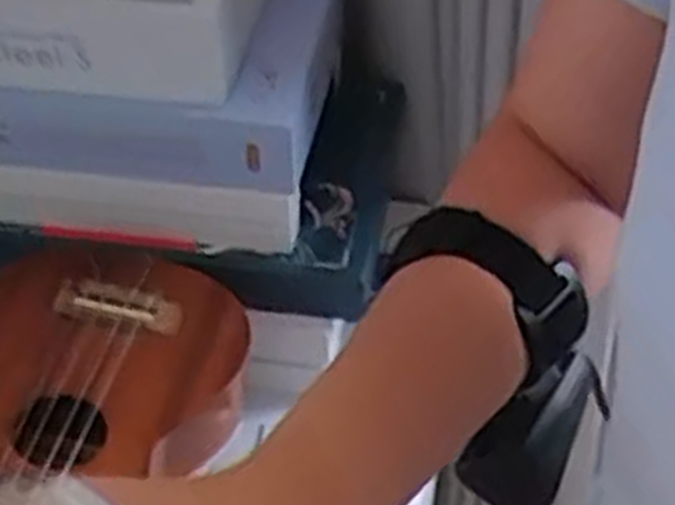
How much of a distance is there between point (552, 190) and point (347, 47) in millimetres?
511

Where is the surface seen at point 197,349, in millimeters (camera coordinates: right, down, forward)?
(-88, 60, 690)

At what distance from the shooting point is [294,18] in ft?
2.547

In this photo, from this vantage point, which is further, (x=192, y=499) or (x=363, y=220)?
(x=363, y=220)

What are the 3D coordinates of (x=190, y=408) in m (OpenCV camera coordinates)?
(-0.089, 0.095, 0.670)

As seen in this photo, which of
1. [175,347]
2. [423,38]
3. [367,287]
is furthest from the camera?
[423,38]

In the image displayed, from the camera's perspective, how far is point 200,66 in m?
0.696

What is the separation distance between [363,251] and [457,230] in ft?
1.226

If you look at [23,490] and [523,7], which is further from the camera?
[523,7]

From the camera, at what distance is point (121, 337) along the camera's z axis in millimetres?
670

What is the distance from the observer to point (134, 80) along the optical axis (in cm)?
69.3

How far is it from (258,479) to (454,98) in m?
0.598

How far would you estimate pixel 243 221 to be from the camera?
744 millimetres

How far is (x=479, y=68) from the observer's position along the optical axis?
2.735 feet

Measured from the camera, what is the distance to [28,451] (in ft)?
1.983

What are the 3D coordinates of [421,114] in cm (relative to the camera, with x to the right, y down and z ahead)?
(6.5, -10.9, 89.8)

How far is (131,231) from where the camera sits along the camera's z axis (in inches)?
29.46

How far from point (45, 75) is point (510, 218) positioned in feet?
1.290

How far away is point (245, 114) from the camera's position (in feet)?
2.302

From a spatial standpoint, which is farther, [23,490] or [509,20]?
[509,20]

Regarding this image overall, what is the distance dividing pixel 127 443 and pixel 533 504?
0.304 m

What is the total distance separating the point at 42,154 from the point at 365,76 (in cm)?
28.3

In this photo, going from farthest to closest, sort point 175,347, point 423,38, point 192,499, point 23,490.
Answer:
point 423,38
point 175,347
point 23,490
point 192,499
